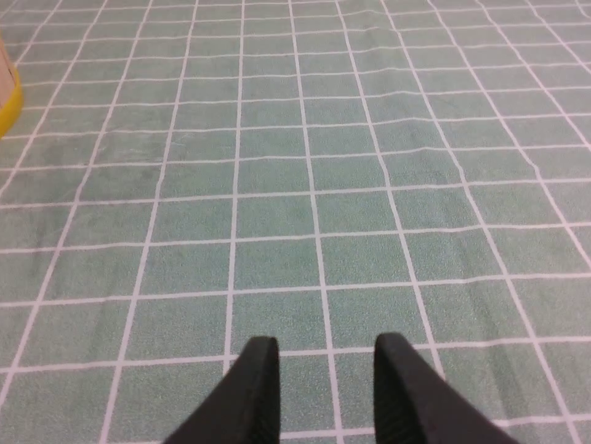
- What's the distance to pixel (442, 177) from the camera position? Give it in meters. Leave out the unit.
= 0.359
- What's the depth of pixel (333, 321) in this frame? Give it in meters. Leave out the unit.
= 0.274
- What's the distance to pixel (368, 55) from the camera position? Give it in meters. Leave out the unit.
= 0.491
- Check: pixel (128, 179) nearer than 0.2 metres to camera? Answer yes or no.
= no
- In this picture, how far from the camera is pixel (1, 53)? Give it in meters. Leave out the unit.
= 0.413
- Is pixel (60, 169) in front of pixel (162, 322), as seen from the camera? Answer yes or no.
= no
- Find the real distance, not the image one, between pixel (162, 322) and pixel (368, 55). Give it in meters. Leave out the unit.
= 0.318
